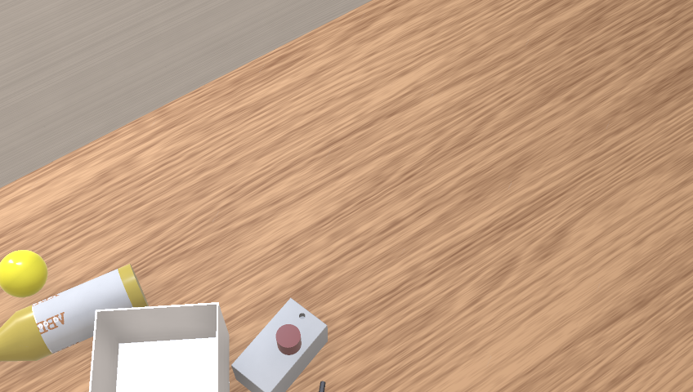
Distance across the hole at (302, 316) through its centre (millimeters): 7
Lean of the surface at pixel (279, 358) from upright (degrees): 90
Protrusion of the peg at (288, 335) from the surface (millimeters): 25
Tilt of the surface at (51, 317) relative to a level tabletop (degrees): 9
